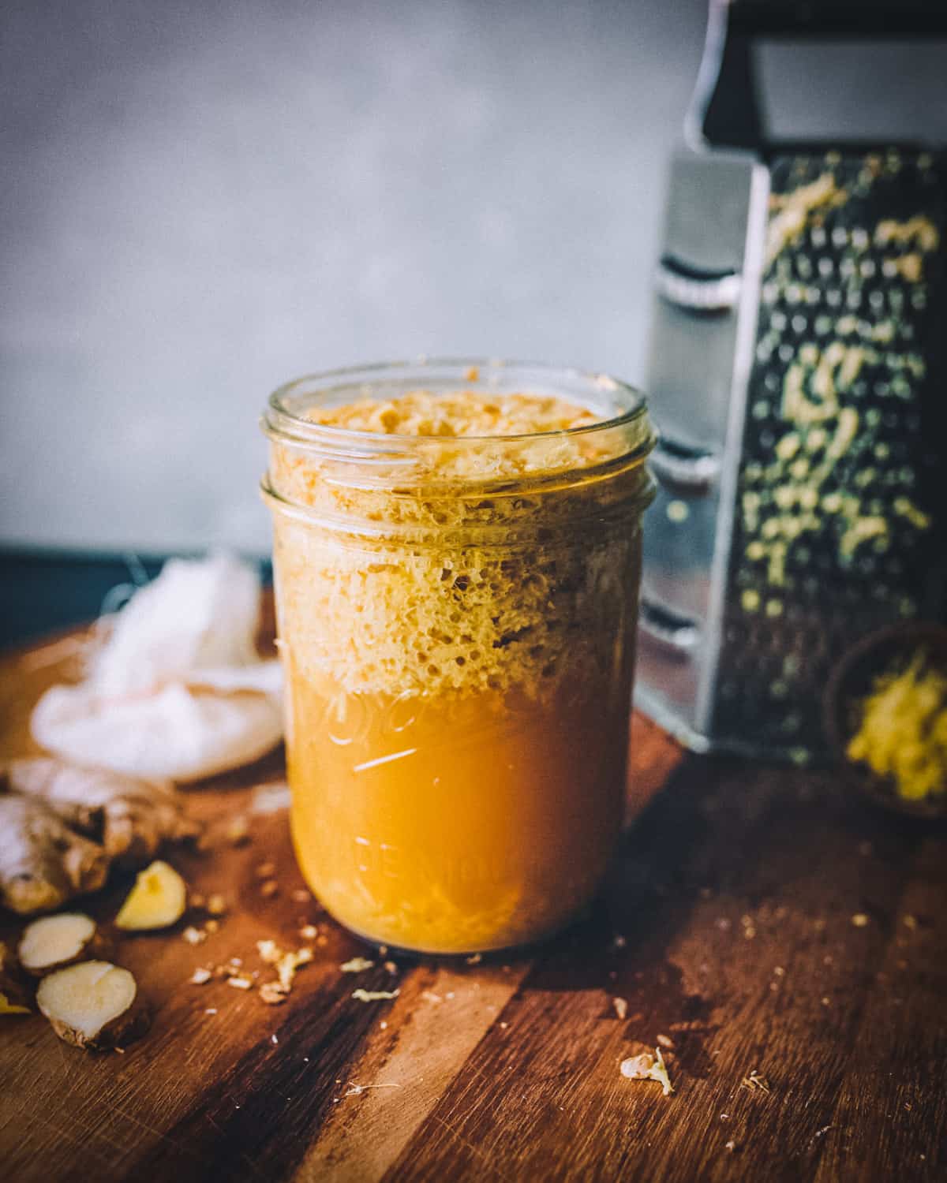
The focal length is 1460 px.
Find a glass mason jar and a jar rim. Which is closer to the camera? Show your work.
Glass mason jar: at (457, 650), depth ≈ 28.5 cm
Jar rim: at (470, 380), depth ≈ 35.0 cm
Compare the depths: 28.5 < 35.0
Closer to the camera: glass mason jar
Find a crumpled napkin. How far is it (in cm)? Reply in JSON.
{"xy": [173, 681], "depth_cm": 39.5}
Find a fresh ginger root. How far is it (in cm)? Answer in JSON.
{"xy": [94, 1005], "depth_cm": 29.5}
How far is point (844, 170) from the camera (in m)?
0.35
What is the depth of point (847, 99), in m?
0.46
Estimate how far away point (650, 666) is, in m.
0.43
